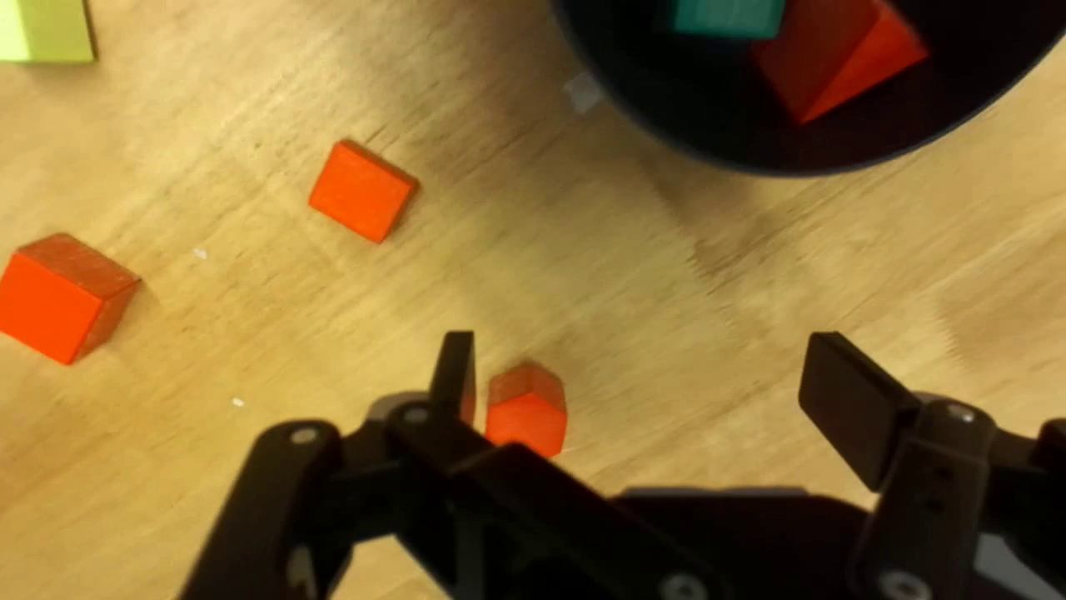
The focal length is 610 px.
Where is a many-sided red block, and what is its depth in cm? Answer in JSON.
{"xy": [526, 425], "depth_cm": 26.3}
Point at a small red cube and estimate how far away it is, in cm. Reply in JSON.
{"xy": [362, 192], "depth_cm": 24.0}
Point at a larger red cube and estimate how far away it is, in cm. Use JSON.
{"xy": [54, 301], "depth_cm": 24.1}
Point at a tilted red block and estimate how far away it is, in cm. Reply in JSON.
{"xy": [829, 62], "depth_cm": 20.5}
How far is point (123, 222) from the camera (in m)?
0.259
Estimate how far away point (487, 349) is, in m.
0.285
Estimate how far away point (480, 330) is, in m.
0.281
